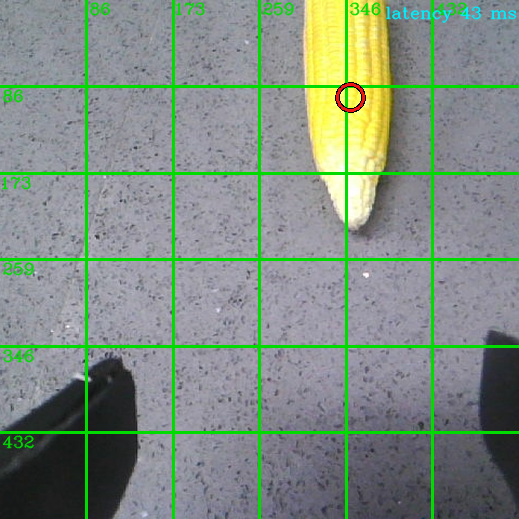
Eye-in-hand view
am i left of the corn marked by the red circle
yep
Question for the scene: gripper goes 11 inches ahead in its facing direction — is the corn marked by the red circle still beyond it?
nope
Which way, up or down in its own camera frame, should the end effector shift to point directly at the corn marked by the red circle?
I'd say up.
